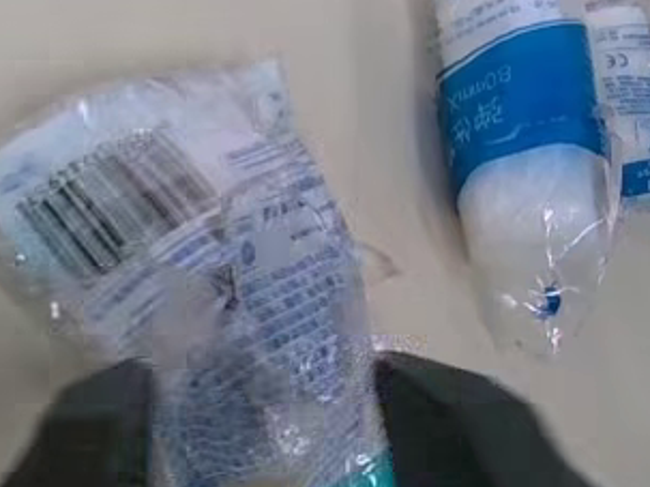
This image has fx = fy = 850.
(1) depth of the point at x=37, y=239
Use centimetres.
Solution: 10.8 cm
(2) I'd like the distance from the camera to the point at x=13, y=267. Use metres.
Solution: 0.107 m
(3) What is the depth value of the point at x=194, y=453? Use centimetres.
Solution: 11.4 cm
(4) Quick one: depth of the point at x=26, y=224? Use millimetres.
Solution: 108 mm
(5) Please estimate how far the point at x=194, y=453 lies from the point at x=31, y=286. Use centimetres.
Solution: 3.2 cm
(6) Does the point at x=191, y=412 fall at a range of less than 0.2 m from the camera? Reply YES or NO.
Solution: YES
